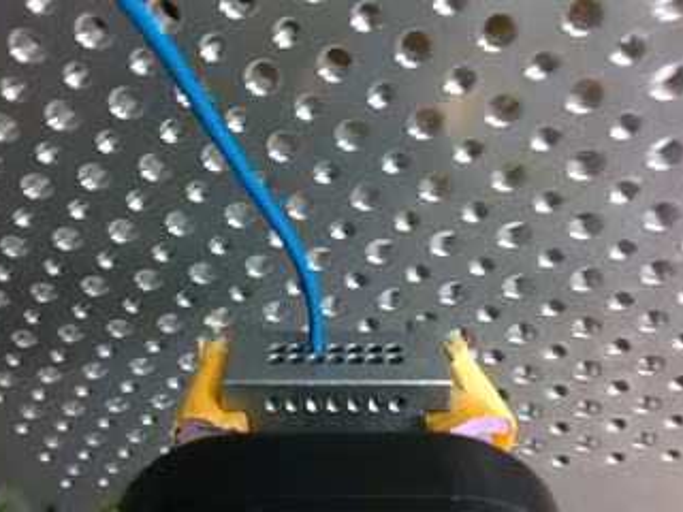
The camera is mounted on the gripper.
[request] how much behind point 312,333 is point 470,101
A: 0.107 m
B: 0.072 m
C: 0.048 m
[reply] C
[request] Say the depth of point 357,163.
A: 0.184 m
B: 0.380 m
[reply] A
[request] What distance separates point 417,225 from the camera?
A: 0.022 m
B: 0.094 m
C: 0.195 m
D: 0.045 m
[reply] C
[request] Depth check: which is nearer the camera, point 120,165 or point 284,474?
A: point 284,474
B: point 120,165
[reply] A
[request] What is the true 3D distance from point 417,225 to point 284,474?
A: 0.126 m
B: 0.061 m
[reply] A
